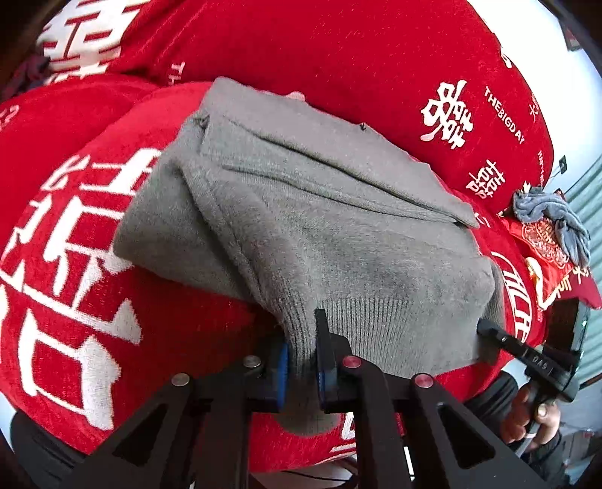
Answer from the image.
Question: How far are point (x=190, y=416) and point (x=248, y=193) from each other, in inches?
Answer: roughly 4 in

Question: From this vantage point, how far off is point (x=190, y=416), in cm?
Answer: roughly 5 cm

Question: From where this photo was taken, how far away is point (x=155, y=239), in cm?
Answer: roughly 11 cm

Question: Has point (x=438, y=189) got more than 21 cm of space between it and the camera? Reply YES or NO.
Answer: YES

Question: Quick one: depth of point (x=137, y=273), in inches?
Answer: roughly 4 in

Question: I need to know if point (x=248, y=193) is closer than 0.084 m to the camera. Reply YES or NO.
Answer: NO

